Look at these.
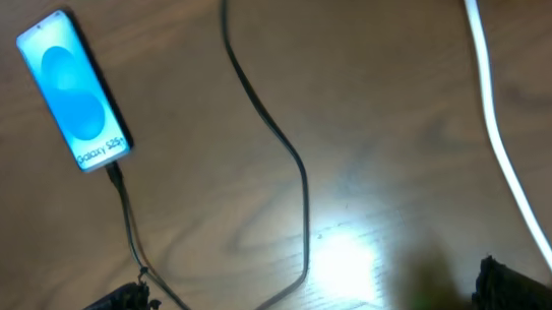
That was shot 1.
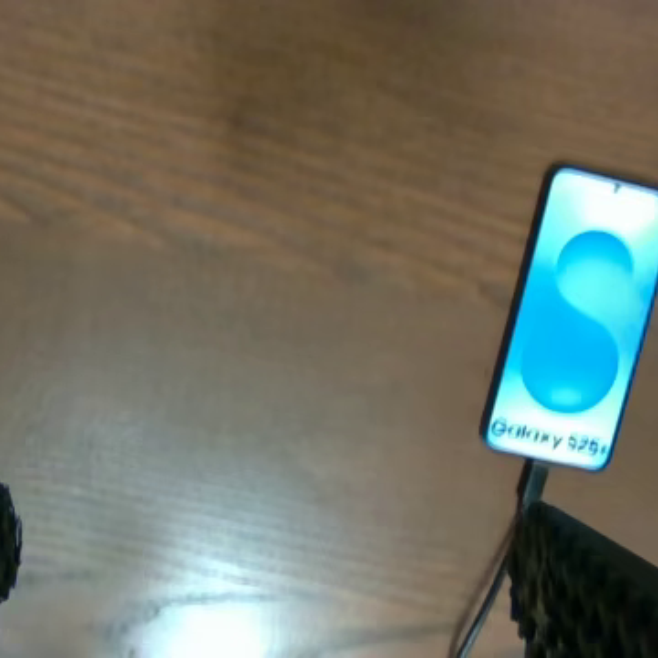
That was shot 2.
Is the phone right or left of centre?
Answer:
Right.
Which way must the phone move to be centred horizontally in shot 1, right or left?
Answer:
Right.
